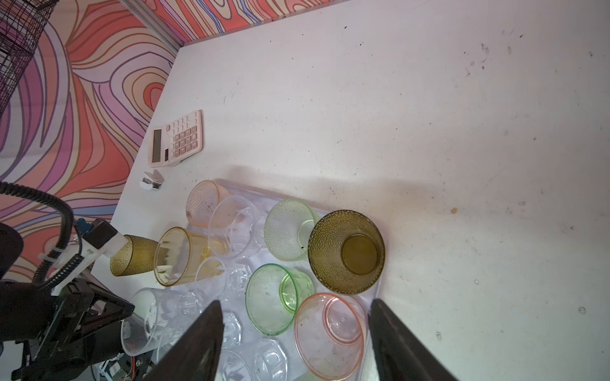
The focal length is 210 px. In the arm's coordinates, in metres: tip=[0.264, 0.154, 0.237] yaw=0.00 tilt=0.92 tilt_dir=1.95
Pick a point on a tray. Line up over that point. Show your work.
Tray: pixel (265, 200)
Where the gripper would land: (348, 292)
Gap right in the image ≈ -0.157 m
Gap up in the image ≈ 0.135 m
Image right, in the arm's axes = (cos(yaw), sin(yaw)) = (cos(0.00), sin(0.00)) = (1.000, 0.000)
Image up, in the arm's axes = (-sin(yaw), cos(yaw)) = (0.000, 1.000)
Move = gap right × image right + gap up × image up = -0.157 × (1.000, 0.000) + 0.135 × (0.000, 1.000) = (-0.157, 0.135) m
Goal = tip + move = (0.264, 0.154) + (-0.157, 0.135) = (0.107, 0.289) m
Length of the move = √((-0.157)² + 0.135²) = 0.207 m
Lined up already (within 0.02 m)? 0.207 ≥ 0.02, so no
